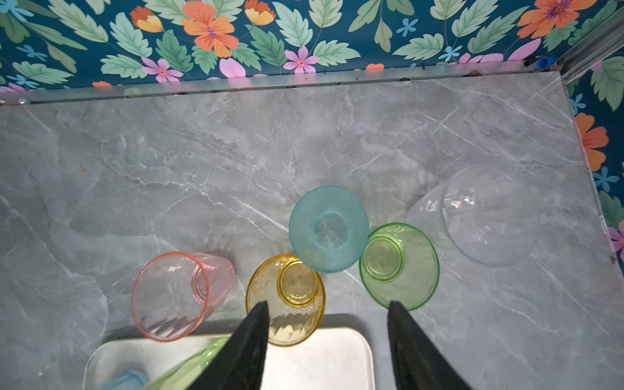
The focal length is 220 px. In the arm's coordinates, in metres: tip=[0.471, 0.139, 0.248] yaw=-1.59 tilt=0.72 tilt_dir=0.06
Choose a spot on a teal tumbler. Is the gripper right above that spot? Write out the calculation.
Teal tumbler: at (328, 226)
Where the gripper would land: (331, 277)
Error right in the picture ≈ -0.003 m
Error up in the picture ≈ 0.045 m
Picture right, in the arm's axes = (cos(yaw), sin(yaw)) = (cos(-1.59), sin(-1.59)) = (-0.019, -1.000)
Picture up, in the arm's axes = (-sin(yaw), cos(yaw)) = (1.000, -0.019)
Move = error right * picture right + error up * picture up = -0.003 * (-0.019, -1.000) + 0.045 * (1.000, -0.019) = (0.045, 0.002) m
Target = tip + move = (0.471, 0.139) + (0.045, 0.002) = (0.516, 0.141) m
Distance to move = sqrt(0.045^2 + 0.002^2) = 0.045 m
Lined up (within 0.02 m)? 0.045 >= 0.02, so no
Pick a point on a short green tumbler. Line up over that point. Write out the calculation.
Short green tumbler: at (399, 264)
Where the gripper would land: (331, 277)
Error right in the picture ≈ 0.094 m
Error up in the picture ≈ 0.004 m
Picture right, in the arm's axes = (cos(yaw), sin(yaw)) = (cos(-1.59), sin(-1.59)) = (-0.019, -1.000)
Picture up, in the arm's axes = (-sin(yaw), cos(yaw)) = (1.000, -0.019)
Move = error right * picture right + error up * picture up = 0.094 * (-0.019, -1.000) + 0.004 * (1.000, -0.019) = (0.002, -0.094) m
Target = tip + move = (0.471, 0.139) + (0.002, -0.094) = (0.473, 0.045) m
Distance to move = sqrt(0.002^2 + (-0.094)^2) = 0.094 m
Already lined up (within 0.02 m)? 0.094 >= 0.02, so no
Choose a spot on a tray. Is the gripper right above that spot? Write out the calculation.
Tray: at (330, 362)
Where the gripper would land: (331, 277)
Error right in the picture ≈ -0.007 m
Error up in the picture ≈ -0.112 m
Picture right, in the arm's axes = (cos(yaw), sin(yaw)) = (cos(-1.59), sin(-1.59)) = (-0.019, -1.000)
Picture up, in the arm's axes = (-sin(yaw), cos(yaw)) = (1.000, -0.019)
Move = error right * picture right + error up * picture up = -0.007 * (-0.019, -1.000) + (-0.112) * (1.000, -0.019) = (-0.112, 0.009) m
Target = tip + move = (0.471, 0.139) + (-0.112, 0.009) = (0.359, 0.148) m
Distance to move = sqrt((-0.112)^2 + 0.009^2) = 0.112 m
Lined up (within 0.02 m)? 0.112 >= 0.02, so no
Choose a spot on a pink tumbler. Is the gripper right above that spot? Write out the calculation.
Pink tumbler: at (183, 286)
Where the gripper would land: (331, 277)
Error right in the picture ≈ -0.221 m
Error up in the picture ≈ -0.025 m
Picture right, in the arm's axes = (cos(yaw), sin(yaw)) = (cos(-1.59), sin(-1.59)) = (-0.019, -1.000)
Picture up, in the arm's axes = (-sin(yaw), cos(yaw)) = (1.000, -0.019)
Move = error right * picture right + error up * picture up = -0.221 * (-0.019, -1.000) + (-0.025) * (1.000, -0.019) = (-0.021, 0.221) m
Target = tip + move = (0.471, 0.139) + (-0.021, 0.221) = (0.450, 0.360) m
Distance to move = sqrt((-0.021)^2 + 0.221^2) = 0.222 m
Lined up (within 0.02 m)? 0.222 >= 0.02, so no
